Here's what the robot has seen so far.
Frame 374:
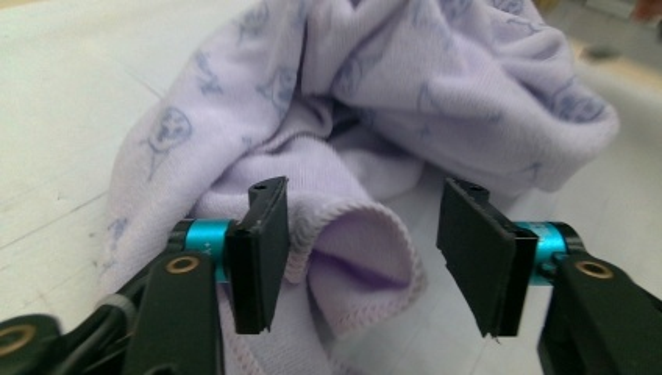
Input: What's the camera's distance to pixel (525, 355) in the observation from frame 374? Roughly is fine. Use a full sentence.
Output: Pixel (525, 355) in the observation from frame 374 sits 0.14 meters from the camera.
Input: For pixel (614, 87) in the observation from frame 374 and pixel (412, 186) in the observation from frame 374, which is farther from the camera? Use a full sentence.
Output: When pixel (614, 87) in the observation from frame 374 and pixel (412, 186) in the observation from frame 374 are compared by camera distance, the farther is pixel (614, 87) in the observation from frame 374.
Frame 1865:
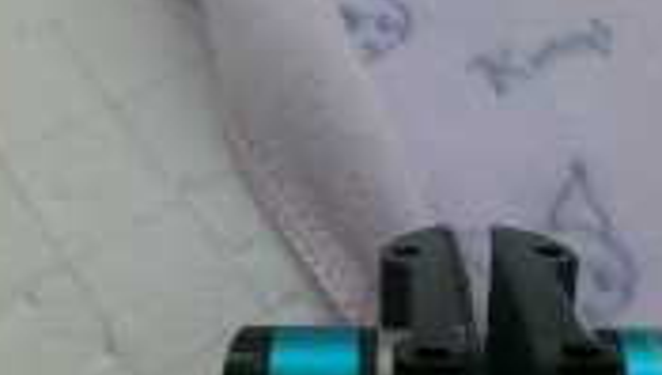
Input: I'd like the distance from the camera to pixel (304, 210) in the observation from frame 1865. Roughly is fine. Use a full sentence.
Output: Pixel (304, 210) in the observation from frame 1865 sits 0.11 meters from the camera.
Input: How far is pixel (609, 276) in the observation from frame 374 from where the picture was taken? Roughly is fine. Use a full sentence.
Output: In camera coordinates, pixel (609, 276) in the observation from frame 374 has a depth of 0.06 meters.
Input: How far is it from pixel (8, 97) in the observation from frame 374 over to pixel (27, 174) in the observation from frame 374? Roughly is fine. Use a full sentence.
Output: The vector from pixel (8, 97) in the observation from frame 374 to pixel (27, 174) in the observation from frame 374 has a length of 0.07 meters.
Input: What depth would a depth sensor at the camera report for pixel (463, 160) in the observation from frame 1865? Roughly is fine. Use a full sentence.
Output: The estimated depth of pixel (463, 160) in the observation from frame 1865 from the camera is 0.12 meters.
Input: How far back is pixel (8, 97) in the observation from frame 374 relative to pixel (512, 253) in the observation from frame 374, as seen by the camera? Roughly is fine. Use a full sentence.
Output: The extra depth of pixel (8, 97) in the observation from frame 374 over pixel (512, 253) in the observation from frame 374 is 0.13 meters.
